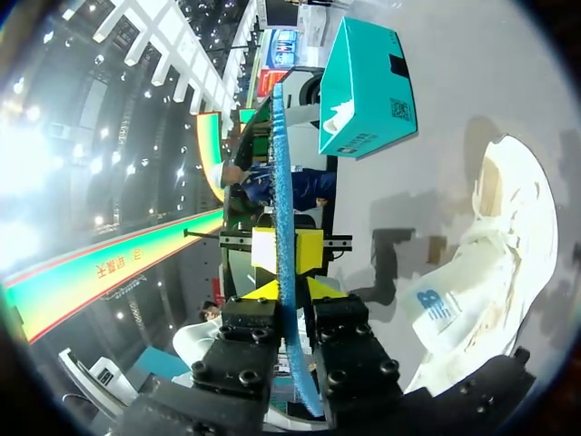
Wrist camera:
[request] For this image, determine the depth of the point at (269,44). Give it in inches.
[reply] roughly 207 in
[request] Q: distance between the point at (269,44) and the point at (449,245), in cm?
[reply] roughly 815 cm
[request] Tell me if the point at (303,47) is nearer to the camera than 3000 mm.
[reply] no
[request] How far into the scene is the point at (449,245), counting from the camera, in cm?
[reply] roughly 21 cm
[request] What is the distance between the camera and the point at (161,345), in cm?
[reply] roughly 417 cm
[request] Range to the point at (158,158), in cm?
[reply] roughly 471 cm
